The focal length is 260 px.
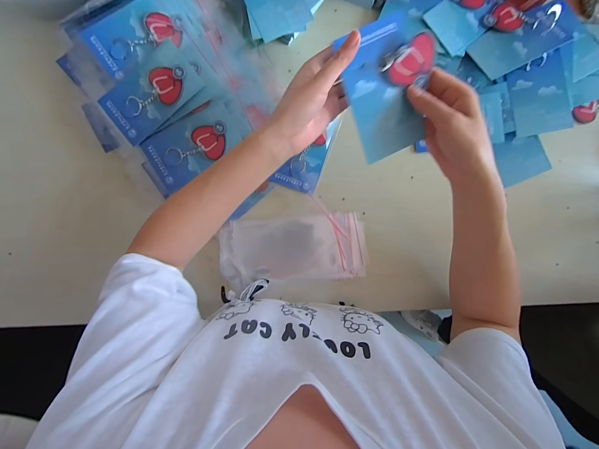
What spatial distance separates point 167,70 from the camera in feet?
1.150

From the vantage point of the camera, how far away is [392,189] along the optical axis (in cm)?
42.6

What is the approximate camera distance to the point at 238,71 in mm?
383

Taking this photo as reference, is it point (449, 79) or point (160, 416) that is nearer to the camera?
point (160, 416)

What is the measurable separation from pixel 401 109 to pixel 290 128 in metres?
0.132

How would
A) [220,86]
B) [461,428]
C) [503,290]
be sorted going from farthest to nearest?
[220,86], [503,290], [461,428]

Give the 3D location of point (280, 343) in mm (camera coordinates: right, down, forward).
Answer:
(-20, 124, 266)

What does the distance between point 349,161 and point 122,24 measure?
37.2 cm

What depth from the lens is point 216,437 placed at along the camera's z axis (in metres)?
0.173

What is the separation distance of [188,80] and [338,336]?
0.385 meters

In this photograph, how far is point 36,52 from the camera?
1.453 ft

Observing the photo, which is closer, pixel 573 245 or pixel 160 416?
pixel 160 416

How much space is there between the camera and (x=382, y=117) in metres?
0.296

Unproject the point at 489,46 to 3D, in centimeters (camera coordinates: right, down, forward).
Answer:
(30.1, -28.1, 40.5)

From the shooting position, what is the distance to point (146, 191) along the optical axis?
405 millimetres

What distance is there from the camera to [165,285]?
0.909 ft

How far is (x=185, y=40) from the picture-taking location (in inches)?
14.10

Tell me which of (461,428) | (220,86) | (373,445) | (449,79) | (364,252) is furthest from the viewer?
(364,252)

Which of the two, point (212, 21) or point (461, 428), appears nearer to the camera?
point (461, 428)

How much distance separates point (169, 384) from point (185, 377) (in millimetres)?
13

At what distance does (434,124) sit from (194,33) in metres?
0.346

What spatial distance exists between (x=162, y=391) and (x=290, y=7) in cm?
48.2

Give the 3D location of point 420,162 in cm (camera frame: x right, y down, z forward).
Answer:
(19.8, -10.2, 42.0)
